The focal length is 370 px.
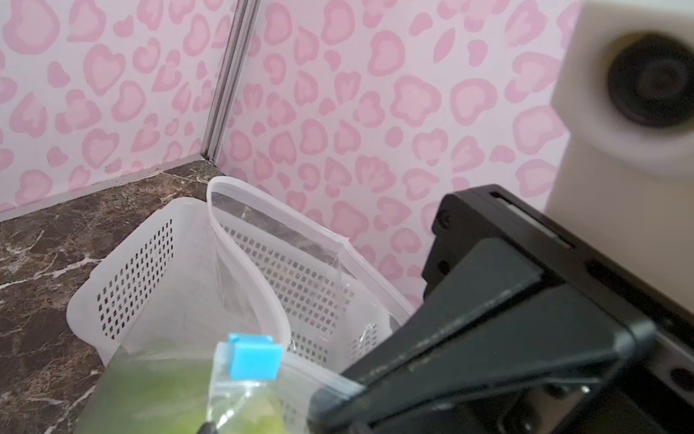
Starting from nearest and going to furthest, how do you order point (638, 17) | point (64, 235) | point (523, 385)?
point (638, 17) < point (523, 385) < point (64, 235)

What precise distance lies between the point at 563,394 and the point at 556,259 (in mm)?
37

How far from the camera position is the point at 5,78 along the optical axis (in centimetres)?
40.6

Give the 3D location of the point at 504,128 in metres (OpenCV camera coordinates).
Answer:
(0.253, -0.138, 0.680)

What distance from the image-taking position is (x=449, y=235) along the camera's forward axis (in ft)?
0.517

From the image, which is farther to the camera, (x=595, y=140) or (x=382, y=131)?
(x=382, y=131)

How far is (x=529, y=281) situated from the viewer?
0.120m

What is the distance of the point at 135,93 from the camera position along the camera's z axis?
601 mm

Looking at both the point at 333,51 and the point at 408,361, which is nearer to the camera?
the point at 408,361

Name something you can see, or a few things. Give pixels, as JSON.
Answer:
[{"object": "blue slider", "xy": [252, 356]}]

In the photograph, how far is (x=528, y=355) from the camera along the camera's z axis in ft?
0.345

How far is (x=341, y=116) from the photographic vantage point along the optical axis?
0.763m

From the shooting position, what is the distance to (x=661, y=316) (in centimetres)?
11.9

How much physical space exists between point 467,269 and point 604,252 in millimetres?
43

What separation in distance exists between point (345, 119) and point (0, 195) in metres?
0.603

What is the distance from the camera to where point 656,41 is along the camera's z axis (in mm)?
83

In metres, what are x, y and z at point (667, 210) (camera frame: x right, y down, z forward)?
(0.081, -0.001, 0.112)

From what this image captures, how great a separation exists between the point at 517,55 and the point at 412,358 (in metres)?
0.647
